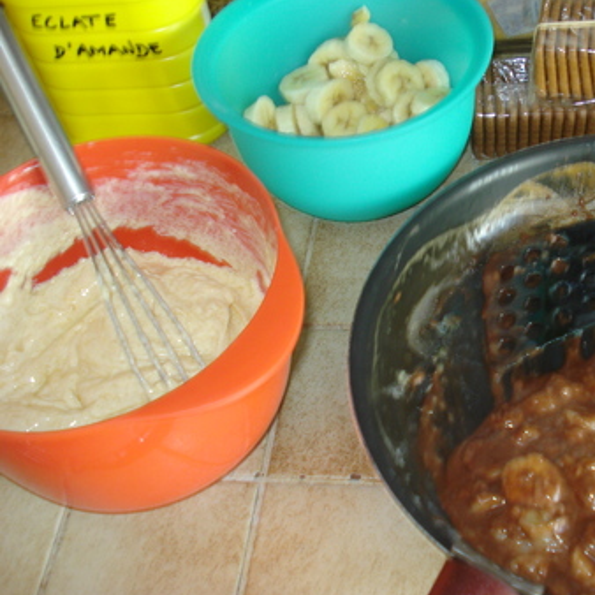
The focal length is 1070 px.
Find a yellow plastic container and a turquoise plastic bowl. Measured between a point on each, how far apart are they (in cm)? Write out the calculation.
Yellow plastic container: pixel (117, 43), depth ≈ 68.7 cm
Turquoise plastic bowl: pixel (294, 37), depth ≈ 71.2 cm
Gap in the image plane ≈ 11.1 cm
Depth gap = 71.2 - 68.7 = 2.5 cm
Distance = √(gap in the image plane² + depth gap²) = √(11.1² + 2.5²) = 11.4 cm
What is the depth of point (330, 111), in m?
0.677
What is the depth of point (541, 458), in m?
0.562
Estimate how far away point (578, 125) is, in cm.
69.1
